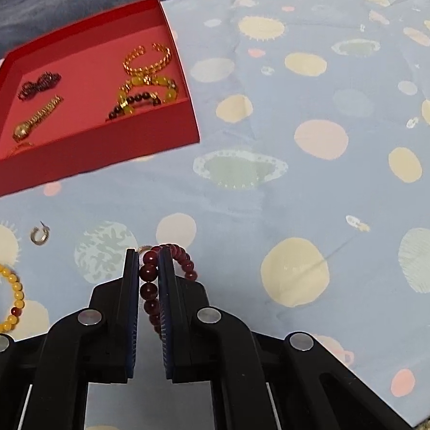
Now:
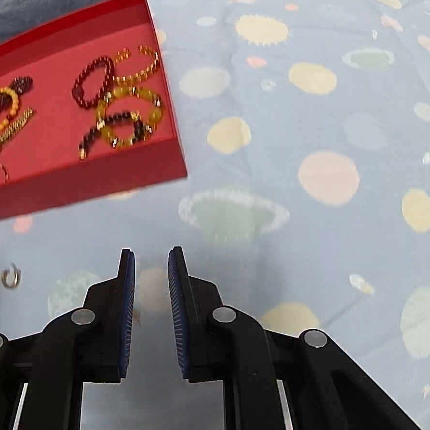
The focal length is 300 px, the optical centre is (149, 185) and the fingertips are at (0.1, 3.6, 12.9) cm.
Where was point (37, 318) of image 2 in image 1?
[65, 268]
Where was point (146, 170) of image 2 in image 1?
[164, 135]
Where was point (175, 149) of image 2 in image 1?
[189, 113]
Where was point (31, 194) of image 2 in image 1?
[61, 160]
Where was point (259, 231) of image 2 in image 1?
[263, 180]
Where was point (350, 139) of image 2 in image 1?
[340, 109]
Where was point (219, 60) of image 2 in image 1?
[224, 52]
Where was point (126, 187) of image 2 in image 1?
[146, 152]
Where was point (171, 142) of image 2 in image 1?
[185, 106]
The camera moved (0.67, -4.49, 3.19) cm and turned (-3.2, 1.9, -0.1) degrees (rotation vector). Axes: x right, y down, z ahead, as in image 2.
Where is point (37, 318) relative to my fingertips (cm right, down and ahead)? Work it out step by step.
In image 1: (65, 268)
Lens distortion: too large to triangulate
Depth ≈ 19.1 cm
Right of the camera ≈ -8.1 cm
Down from the camera ≈ 9.6 cm
From the fingertips = (right, down, depth) − fingertips = (-8.1, 9.6, 19.1) − (0.1, 3.6, 12.9) = (-8.2, 6.0, 6.2) cm
Is that point where the fingertips would close? no
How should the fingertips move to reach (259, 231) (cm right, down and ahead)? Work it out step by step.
In image 1: (263, 180)
Lens distortion: small
With the camera's turn undone = (263, 180) rotated by (3.2, -1.9, 0.1) degrees = (252, 164)
Shift in y = 164 − 231 = -67 px
Pixels from centre = 164 − 185 = -21 px
Depth = (focal length × move down − pixels from centre × move ahead) ÷ shift = (300 × (-4.49) − (-21) × 3.19) ÷ (-67) = (-1347 − (-66.99)) ÷ (-67) = -1280.01 ÷ (-67) = 19.1 cm
Right of the camera ≈ 7.4 cm
Down from the camera ≈ 3.1 cm
From the fingertips = (right, down, depth) − fingertips = (7.4, 3.1, 19.1) − (0.1, 3.6, 12.9) = (7.3, -0.5, 6.2) cm
Is that point where the fingertips would close? no
